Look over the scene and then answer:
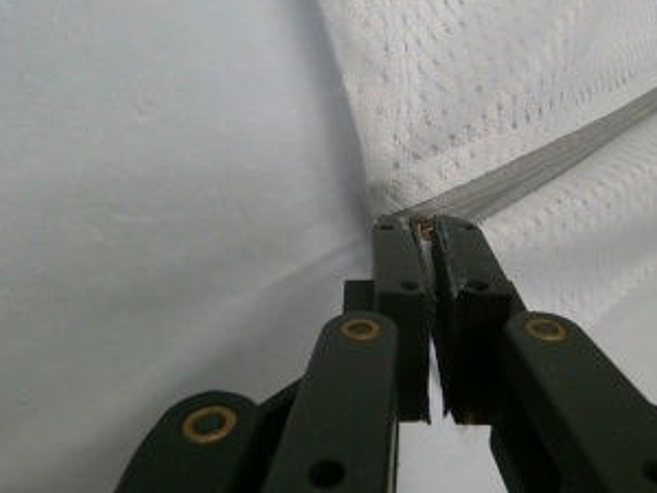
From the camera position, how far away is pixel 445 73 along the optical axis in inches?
5.52

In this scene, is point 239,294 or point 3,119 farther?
point 239,294

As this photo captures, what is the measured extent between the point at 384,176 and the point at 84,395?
0.273 ft

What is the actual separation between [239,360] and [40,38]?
0.08 metres

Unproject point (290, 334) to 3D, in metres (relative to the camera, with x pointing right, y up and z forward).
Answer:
(-0.009, -0.022, 0.122)

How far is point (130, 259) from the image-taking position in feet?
0.34

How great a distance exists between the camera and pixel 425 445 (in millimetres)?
146

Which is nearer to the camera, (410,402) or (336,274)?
(410,402)

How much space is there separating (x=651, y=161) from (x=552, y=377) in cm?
18.7

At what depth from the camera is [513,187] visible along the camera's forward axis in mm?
164

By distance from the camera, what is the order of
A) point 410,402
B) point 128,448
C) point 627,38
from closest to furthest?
point 410,402 → point 128,448 → point 627,38

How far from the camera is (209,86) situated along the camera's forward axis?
0.11 metres

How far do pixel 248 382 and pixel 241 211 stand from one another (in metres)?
0.04

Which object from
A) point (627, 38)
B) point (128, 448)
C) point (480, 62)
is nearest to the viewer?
point (128, 448)

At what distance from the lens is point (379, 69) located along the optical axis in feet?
0.39

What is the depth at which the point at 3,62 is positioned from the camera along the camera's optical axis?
0.313 feet

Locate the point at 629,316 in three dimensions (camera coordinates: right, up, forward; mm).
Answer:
(147, -34, 218)

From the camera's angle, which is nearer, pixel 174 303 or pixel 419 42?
pixel 174 303

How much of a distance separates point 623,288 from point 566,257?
0.06 metres

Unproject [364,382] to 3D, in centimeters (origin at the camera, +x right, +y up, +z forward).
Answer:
(0.5, -1.8, 6.2)

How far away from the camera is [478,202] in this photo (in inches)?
6.04

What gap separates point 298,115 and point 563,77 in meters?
0.12

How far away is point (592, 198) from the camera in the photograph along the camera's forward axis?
171mm
